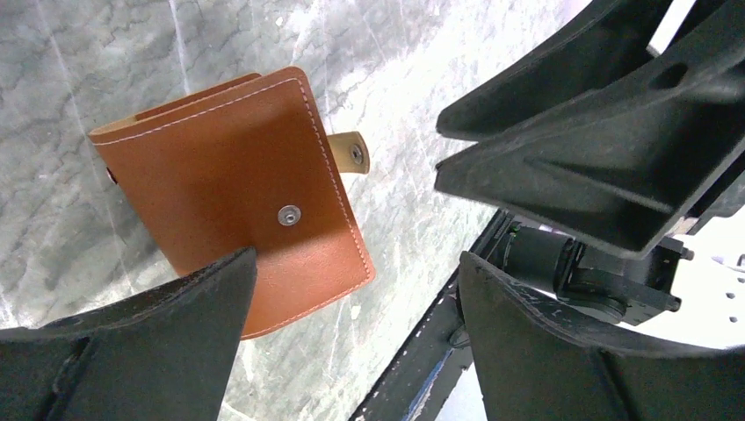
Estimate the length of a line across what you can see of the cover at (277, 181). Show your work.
Real size: about 9.7 cm
Edge pixels: (158, 244), (362, 138)
Apparent size = sqrt((362 - 158)^2 + (244 - 138)^2) = 230 px
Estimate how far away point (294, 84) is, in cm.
13.8
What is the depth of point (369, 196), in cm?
24.9
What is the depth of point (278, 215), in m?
0.15
